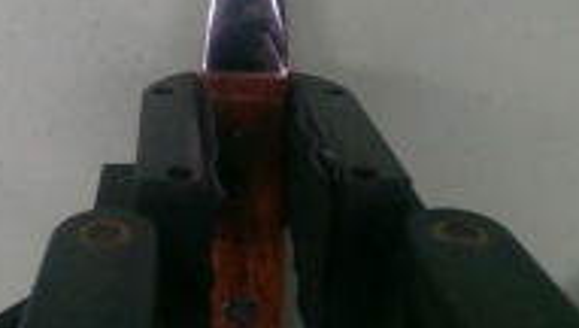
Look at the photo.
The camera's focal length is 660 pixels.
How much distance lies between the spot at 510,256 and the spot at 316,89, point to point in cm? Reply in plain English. About 3.4cm apart.
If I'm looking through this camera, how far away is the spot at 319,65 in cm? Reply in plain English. Estimated at 10.8cm.
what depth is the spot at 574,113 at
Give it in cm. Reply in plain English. Close to 11.6cm.
